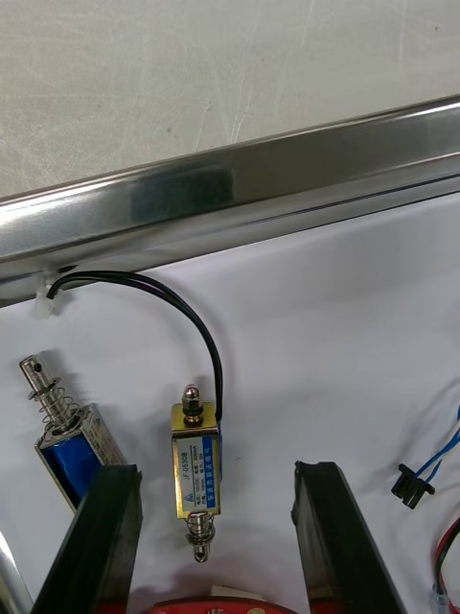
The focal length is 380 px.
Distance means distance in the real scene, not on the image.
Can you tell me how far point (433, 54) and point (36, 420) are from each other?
0.156 metres

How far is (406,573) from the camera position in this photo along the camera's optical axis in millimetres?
144

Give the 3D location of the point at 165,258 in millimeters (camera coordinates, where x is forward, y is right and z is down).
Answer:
(106, -16, -11)

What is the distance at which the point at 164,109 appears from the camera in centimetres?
10.0

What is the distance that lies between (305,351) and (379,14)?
3.80 inches

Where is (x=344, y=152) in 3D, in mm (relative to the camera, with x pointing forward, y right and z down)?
(78, 26, -30)

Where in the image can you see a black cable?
[168,293]

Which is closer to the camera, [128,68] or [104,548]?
[104,548]

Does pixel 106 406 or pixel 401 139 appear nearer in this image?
pixel 401 139

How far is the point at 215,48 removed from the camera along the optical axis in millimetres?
98

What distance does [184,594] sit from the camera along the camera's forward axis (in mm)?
135

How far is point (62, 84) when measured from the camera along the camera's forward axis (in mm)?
96

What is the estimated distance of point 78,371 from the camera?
0.111 m

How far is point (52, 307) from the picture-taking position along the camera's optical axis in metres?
0.106

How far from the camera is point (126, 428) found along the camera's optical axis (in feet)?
0.385

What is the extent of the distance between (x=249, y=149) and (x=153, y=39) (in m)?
0.048

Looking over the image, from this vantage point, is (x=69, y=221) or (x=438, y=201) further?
(x=438, y=201)

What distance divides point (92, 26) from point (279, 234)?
72 mm
